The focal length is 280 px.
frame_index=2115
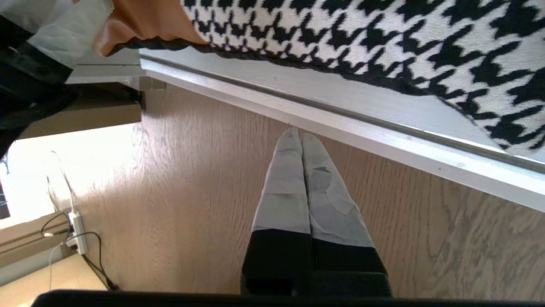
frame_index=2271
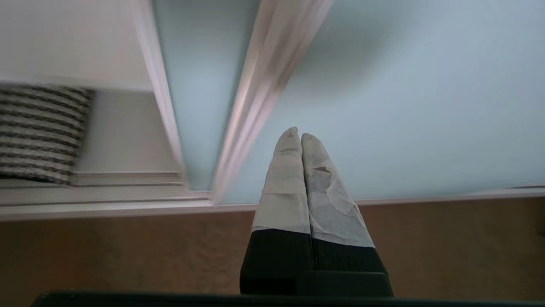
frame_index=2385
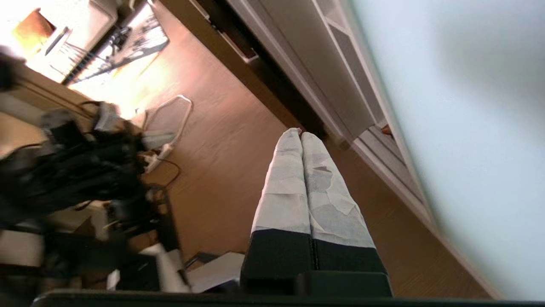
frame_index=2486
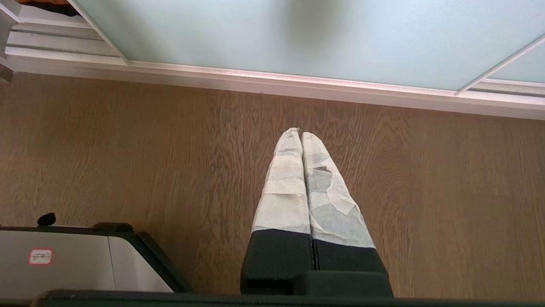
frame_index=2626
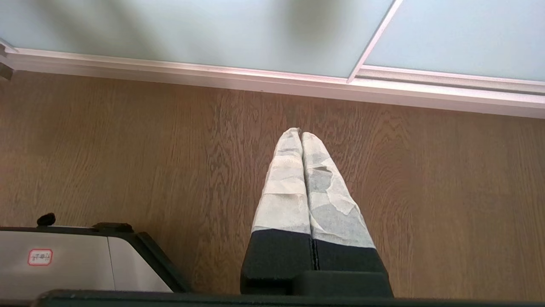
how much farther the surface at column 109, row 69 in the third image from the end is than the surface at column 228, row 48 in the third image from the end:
194.0 cm
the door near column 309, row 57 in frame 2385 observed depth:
66.1 cm
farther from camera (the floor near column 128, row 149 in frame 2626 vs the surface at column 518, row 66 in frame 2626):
the floor near column 128, row 149 in frame 2626
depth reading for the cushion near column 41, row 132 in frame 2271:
57.1 cm
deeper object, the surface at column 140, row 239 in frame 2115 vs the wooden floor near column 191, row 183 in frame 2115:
the surface at column 140, row 239 in frame 2115
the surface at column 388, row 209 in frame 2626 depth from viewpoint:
67.8 cm
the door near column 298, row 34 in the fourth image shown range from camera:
50.6 cm
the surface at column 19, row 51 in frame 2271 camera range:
28.4 cm
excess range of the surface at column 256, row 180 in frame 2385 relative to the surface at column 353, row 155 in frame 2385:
19.4 cm
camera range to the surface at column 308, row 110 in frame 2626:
71.5 cm
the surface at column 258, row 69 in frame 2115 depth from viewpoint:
30.5 cm
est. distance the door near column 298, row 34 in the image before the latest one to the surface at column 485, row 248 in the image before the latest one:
68.6 cm
